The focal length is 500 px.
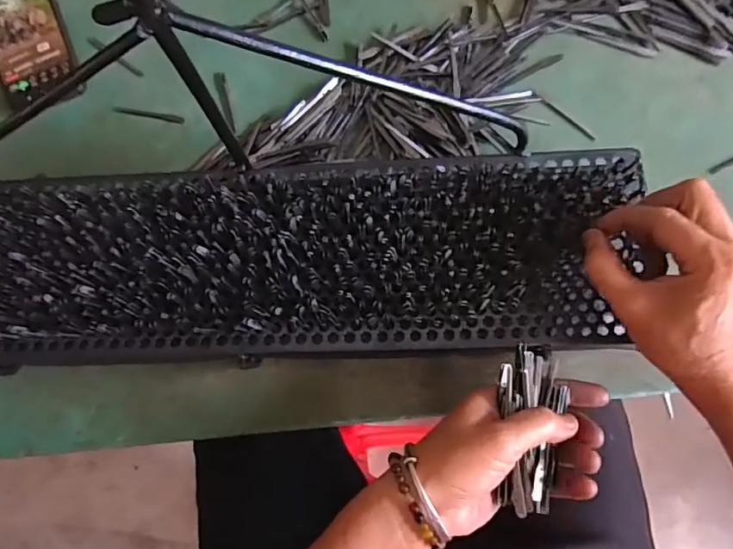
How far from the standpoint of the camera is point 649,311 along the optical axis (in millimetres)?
302

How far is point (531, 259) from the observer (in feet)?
1.224

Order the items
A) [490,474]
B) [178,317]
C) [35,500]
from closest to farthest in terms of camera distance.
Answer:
[490,474]
[178,317]
[35,500]

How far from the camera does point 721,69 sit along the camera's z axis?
1.516 feet

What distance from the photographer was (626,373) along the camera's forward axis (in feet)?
1.330

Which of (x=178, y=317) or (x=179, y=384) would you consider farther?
(x=179, y=384)

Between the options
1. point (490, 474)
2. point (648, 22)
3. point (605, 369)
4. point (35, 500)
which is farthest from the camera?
point (35, 500)

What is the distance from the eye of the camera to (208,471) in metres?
0.513

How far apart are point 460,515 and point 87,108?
0.465 metres

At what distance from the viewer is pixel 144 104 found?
47.1 cm

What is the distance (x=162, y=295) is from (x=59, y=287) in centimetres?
7.7

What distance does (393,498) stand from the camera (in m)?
0.282

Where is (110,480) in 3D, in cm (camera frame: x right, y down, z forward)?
(-53.5, 43.2, 100.1)

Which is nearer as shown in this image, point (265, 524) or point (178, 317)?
point (178, 317)

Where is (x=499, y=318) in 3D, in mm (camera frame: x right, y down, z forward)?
(93, 33, 358)

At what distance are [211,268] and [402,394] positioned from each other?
185 millimetres

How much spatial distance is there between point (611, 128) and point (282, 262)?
31.5 centimetres

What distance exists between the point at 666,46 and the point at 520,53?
12.6cm

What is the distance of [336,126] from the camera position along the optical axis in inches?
18.03

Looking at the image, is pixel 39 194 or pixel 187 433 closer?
pixel 39 194

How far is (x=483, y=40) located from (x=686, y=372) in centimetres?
32.9

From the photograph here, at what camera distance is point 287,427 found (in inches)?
16.15

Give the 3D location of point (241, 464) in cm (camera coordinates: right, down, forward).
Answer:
(-14.0, 21.2, 54.0)
